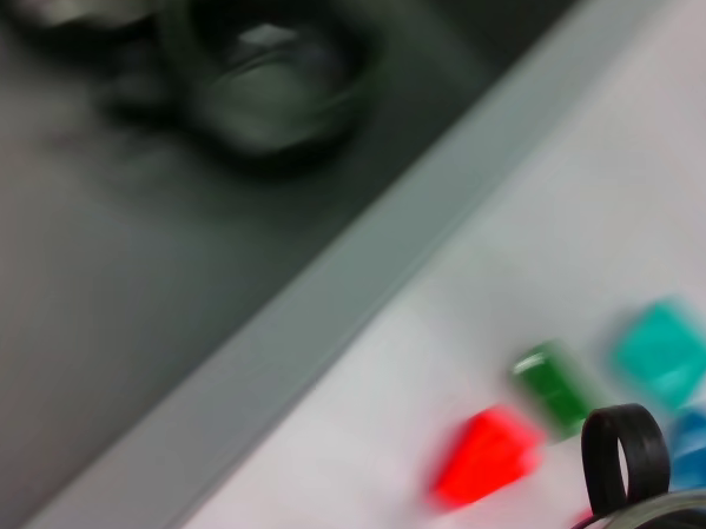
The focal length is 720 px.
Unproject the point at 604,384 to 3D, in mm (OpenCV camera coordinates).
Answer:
(95, 46, 276)

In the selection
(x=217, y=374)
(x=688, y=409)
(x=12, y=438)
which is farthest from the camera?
(x=688, y=409)

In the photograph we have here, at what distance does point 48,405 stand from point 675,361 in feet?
0.741

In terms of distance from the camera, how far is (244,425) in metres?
0.088

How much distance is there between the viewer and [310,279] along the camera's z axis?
97 mm

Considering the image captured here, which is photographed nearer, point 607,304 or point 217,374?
point 217,374

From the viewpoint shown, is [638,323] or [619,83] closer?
[638,323]

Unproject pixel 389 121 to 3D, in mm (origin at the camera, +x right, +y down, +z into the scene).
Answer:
(15, -60, 300)

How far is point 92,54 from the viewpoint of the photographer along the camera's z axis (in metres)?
0.282

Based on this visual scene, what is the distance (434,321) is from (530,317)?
40 millimetres

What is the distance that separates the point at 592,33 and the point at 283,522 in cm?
17.5

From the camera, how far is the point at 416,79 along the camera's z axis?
31.1cm

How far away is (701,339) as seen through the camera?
0.290m

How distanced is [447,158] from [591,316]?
0.656 feet

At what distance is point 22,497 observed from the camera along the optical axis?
216mm

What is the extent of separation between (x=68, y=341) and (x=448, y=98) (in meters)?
0.182

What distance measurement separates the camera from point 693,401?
0.278m

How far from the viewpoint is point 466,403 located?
0.261 meters

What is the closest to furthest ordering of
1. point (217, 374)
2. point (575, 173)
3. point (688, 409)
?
point (217, 374)
point (688, 409)
point (575, 173)

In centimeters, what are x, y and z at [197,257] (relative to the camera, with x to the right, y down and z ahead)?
(-5.6, -0.3, 25.9)

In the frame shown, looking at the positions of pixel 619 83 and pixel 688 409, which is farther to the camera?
pixel 619 83

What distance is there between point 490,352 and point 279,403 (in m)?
0.192

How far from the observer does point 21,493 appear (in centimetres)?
21.7
